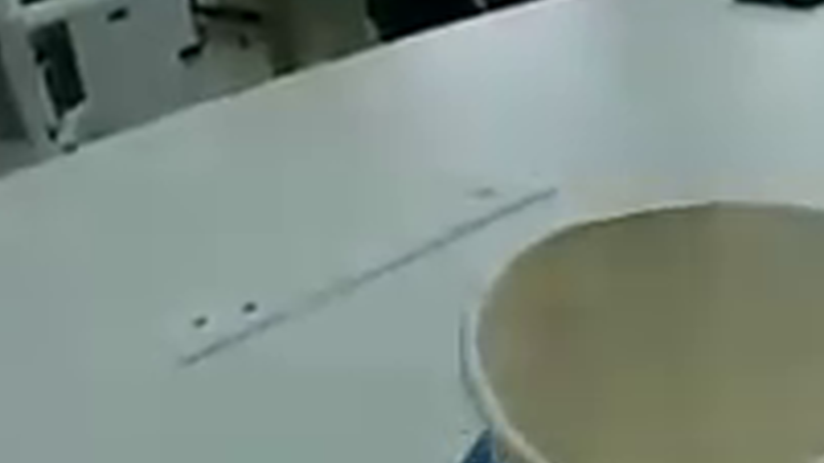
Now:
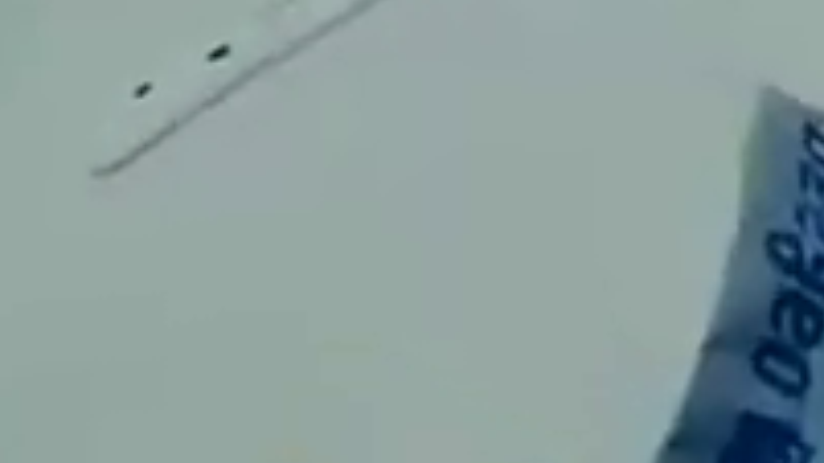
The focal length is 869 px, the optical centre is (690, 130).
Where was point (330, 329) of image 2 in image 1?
[317, 442]
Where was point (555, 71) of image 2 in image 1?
[442, 336]
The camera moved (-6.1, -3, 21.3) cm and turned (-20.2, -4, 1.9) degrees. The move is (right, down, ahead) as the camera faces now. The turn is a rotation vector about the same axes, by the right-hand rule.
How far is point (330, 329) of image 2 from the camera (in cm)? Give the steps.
Same point in image 1: (317, 442)
Lens distortion: too large to triangulate
Depth by eye ~ 18.2 cm
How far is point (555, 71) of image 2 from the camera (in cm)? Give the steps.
Same point in image 1: (442, 336)
Lens distortion: too large to triangulate
Depth by eye ~ 24.7 cm
